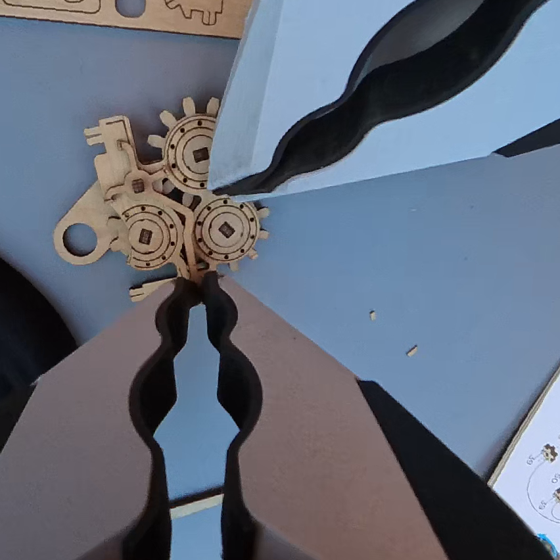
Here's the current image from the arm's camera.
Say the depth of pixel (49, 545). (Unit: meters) 0.061 m
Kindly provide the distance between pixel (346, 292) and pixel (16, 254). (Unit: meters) 0.107 m
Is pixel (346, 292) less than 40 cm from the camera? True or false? true
